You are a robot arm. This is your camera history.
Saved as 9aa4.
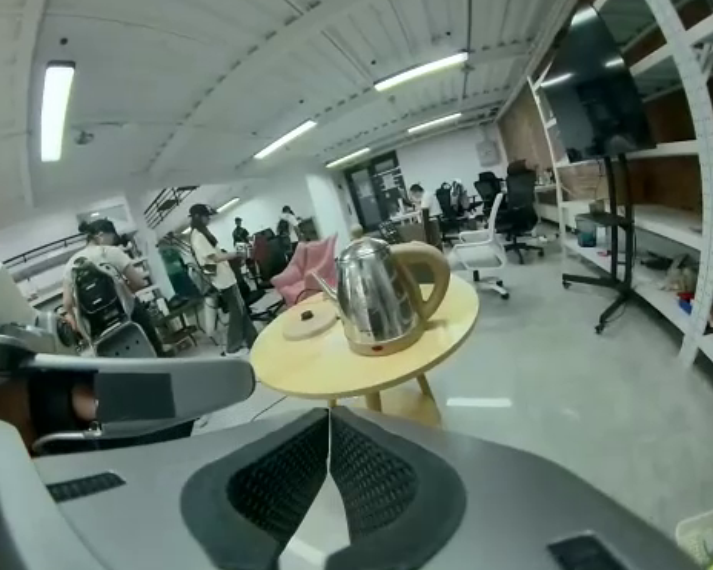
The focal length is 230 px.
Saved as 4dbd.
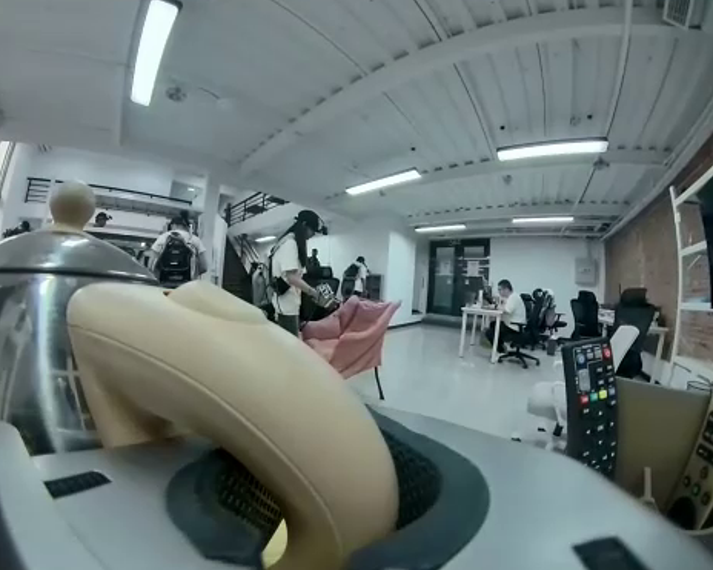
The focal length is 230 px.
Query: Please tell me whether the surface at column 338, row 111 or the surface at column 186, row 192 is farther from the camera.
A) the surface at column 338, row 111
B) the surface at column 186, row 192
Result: B) the surface at column 186, row 192
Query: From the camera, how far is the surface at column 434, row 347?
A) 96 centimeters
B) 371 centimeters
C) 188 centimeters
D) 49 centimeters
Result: B) 371 centimeters
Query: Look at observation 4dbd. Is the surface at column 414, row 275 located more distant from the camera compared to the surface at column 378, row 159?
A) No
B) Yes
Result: B) Yes
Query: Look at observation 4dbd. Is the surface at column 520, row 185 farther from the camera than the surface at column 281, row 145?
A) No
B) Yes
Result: B) Yes
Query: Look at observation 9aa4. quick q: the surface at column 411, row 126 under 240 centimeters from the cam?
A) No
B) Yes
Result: A) No
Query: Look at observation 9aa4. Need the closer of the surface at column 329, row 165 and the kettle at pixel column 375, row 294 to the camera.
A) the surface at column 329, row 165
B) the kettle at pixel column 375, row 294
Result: B) the kettle at pixel column 375, row 294
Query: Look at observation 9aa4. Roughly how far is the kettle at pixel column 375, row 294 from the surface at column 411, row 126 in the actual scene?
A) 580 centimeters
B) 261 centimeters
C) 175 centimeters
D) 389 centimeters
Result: A) 580 centimeters
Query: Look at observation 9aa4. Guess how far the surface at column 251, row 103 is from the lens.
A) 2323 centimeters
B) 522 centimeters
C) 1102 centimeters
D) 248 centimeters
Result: D) 248 centimeters
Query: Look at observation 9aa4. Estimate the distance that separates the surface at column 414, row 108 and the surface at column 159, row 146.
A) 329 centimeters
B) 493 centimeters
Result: B) 493 centimeters
